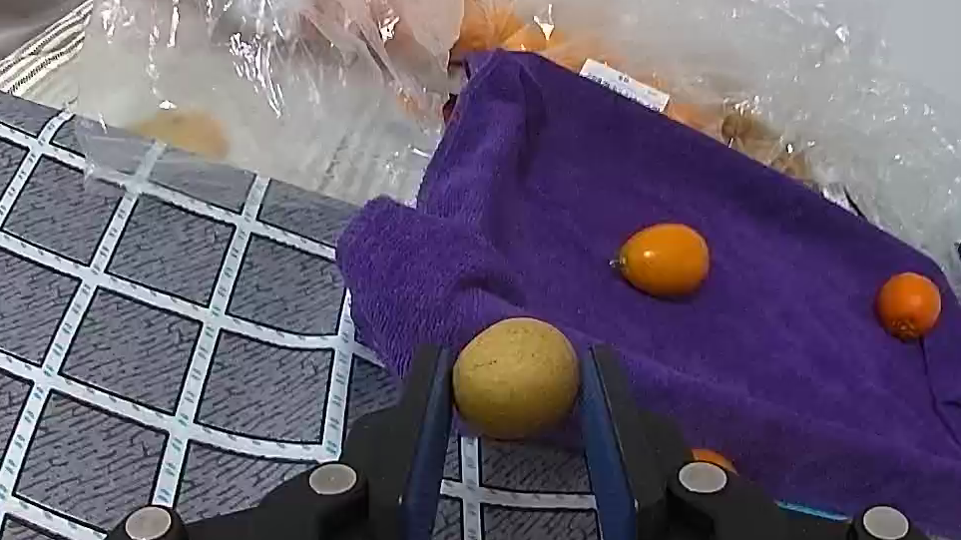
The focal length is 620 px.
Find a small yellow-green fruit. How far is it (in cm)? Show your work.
Location: (515, 379)
Edge pixels: (453, 378), (578, 378)
Apparent size = 578 - 453 = 125 px
Real size ~ 2.3 cm
Distance from the camera = focal length * real size / apparent size = 620 * 2.3 / 125 = 11.4 cm
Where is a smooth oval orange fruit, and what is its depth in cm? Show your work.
Location: (665, 259)
Edge pixels: (661, 224), (661, 296)
Apparent size = 296 - 224 = 72 px
Real size ~ 3.1 cm
Distance from the camera = focal length * real size / apparent size = 620 * 3.1 / 72 = 26.7 cm
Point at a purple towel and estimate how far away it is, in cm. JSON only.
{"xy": [775, 366], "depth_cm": 25.4}
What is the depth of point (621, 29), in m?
0.388
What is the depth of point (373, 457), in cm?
8.3
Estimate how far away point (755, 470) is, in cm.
18.6
